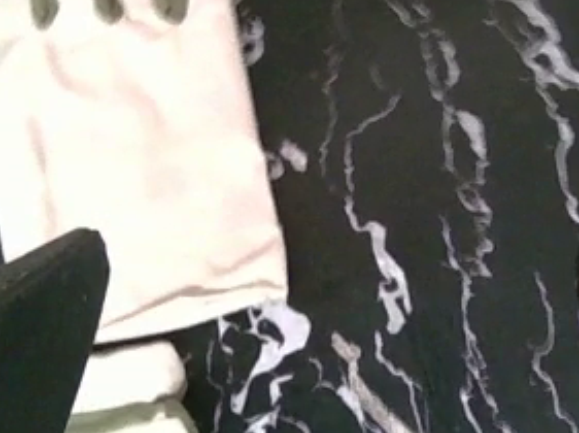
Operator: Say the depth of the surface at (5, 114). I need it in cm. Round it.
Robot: 41 centimeters.
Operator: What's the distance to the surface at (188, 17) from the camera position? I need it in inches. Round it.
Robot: I'd estimate 17 inches.
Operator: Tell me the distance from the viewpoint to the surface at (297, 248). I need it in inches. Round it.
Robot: That's 15 inches.
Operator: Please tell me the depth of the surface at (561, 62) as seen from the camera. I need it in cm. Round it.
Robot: It's roughly 40 centimeters from the lens.
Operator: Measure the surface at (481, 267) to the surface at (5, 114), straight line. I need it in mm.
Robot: Somewhere around 242 millimeters.
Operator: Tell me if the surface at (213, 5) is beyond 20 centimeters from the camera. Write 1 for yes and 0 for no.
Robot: 1
